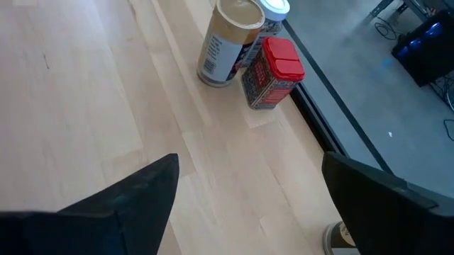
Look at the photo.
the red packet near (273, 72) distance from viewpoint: 28.2cm
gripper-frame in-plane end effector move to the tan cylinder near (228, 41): 0.9cm to the left / 5.5cm up
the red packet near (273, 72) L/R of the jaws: Right
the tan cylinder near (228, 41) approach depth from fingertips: 18.6cm
